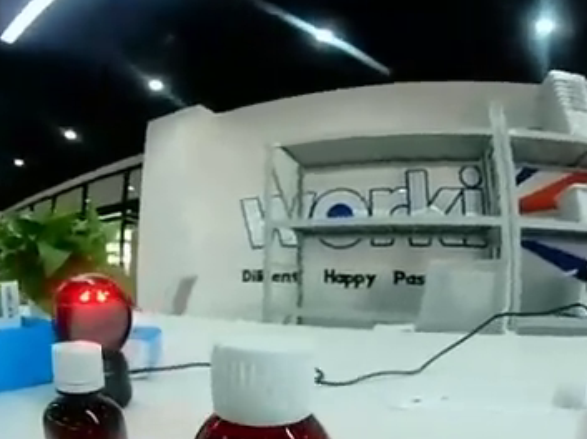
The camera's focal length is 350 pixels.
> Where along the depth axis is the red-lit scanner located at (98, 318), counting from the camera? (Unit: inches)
11 inches
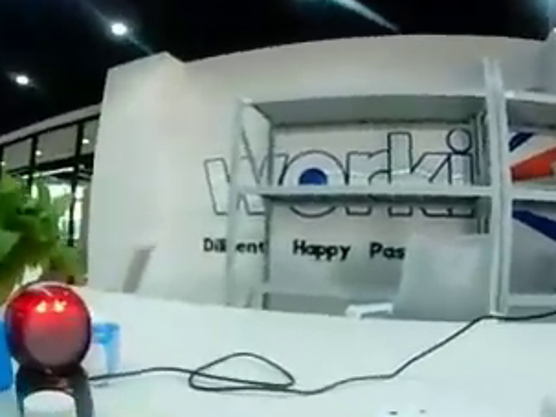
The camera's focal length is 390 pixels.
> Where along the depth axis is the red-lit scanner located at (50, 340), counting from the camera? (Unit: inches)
11 inches
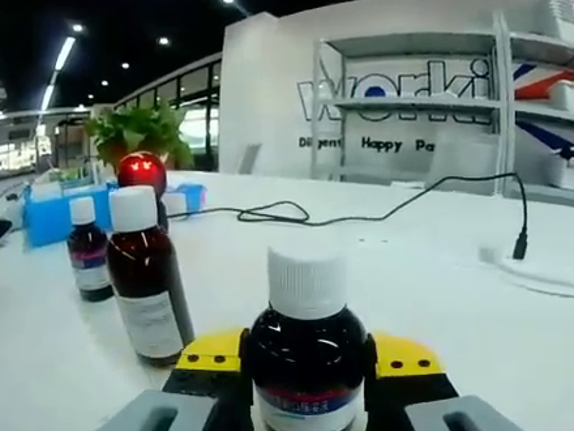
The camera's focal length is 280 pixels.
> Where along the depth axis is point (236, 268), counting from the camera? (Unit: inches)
13 inches
